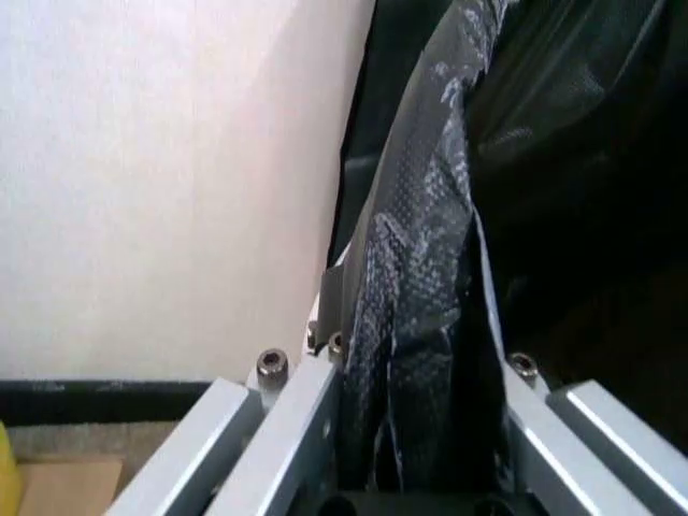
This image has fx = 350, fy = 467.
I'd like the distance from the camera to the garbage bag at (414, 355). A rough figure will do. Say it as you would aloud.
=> three inches
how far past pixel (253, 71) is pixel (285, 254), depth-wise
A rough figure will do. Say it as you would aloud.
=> three inches
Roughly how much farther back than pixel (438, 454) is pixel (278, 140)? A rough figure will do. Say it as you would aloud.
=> eleven inches
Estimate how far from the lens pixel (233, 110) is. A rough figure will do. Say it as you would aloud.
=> thirteen inches
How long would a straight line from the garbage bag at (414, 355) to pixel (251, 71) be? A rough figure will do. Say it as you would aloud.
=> twelve inches
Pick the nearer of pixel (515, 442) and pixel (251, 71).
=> pixel (515, 442)
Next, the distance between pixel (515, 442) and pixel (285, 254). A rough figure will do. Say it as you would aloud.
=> thirteen inches
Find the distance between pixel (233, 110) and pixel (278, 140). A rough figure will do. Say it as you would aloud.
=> two inches
